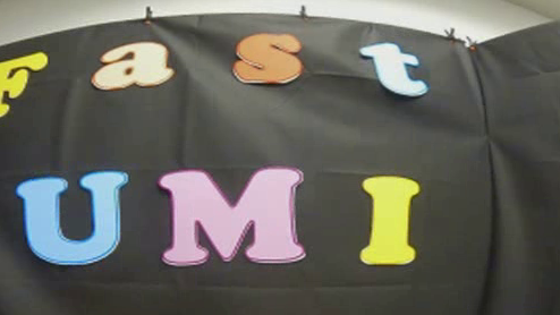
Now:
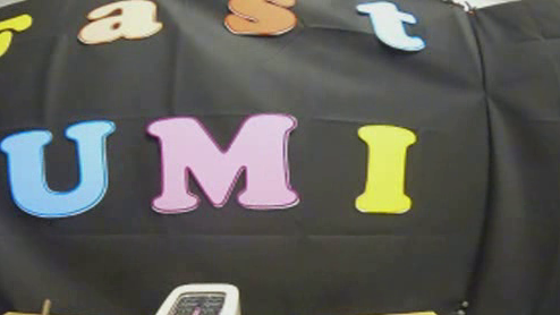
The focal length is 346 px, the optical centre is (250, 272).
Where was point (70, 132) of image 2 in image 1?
[85, 181]
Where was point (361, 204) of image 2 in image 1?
[366, 256]
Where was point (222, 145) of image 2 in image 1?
[231, 200]
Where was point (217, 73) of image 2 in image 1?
[225, 124]
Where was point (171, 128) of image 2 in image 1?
[182, 182]
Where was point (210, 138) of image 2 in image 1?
[219, 193]
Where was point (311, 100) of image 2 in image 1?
[316, 152]
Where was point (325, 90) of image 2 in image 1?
[331, 141]
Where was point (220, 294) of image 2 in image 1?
out of view
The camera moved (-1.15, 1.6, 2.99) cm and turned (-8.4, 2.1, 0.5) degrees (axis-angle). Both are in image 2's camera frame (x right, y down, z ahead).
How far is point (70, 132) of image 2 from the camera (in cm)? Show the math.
Match in image 1: (85, 181)
Lens distortion: too large to triangulate
Estimated depth: about 65.9 cm
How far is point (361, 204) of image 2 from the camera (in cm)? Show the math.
Match in image 1: (366, 256)
Lens distortion: too large to triangulate
Estimated depth: about 75.2 cm
